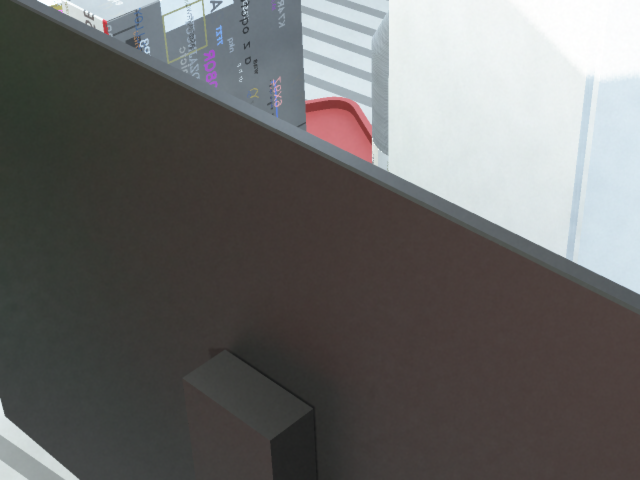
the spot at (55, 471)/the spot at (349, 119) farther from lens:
the spot at (349, 119)
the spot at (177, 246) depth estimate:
21 inches
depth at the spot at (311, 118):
49 inches
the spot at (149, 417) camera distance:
25 inches
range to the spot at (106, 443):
27 inches
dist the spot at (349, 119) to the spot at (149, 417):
25 inches
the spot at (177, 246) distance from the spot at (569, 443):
8 inches
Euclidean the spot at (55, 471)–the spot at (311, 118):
20 inches
